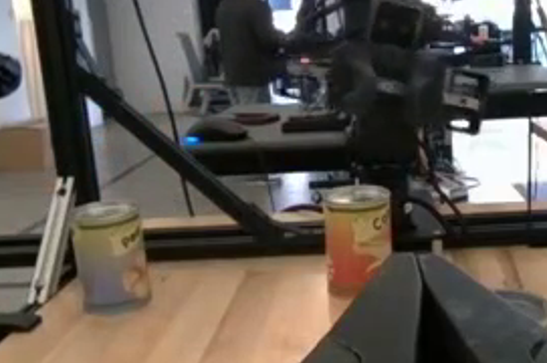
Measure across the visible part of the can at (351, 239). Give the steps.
Actual span ≈ 6.0 cm
Edges: (325, 241), (390, 238)
Span in the image = √((390 − 325)² + (241 − 238)²) = 65 px
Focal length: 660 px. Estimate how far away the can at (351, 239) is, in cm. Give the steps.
Distance = focal length × actual span ÷ span in the image = 660 × 6.0 ÷ 65 = 60.9 cm
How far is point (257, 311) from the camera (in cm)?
62.3
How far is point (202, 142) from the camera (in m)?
1.19
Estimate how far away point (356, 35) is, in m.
0.63
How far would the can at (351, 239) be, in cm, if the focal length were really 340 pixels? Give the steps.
Distance = focal length × actual span ÷ span in the image = 340 × 6.0 ÷ 65 = 31.4 cm
